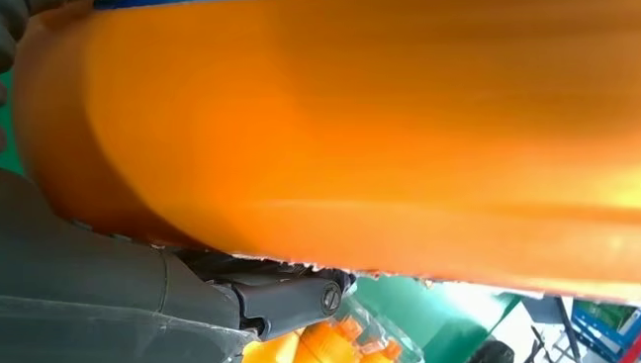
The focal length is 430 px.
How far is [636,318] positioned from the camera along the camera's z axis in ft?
7.35

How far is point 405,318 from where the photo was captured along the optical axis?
0.51 metres

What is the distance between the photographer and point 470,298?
616 mm

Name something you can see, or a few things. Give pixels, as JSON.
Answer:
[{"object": "bottle", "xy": [424, 128]}]

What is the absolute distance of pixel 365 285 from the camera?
42.2cm
